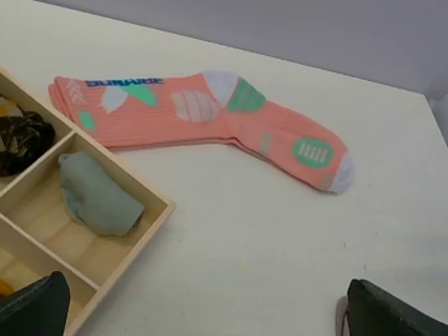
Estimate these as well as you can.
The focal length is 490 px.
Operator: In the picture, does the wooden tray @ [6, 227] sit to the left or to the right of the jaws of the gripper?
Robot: Left.
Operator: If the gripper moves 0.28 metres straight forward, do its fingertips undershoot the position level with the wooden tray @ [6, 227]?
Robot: Nope.
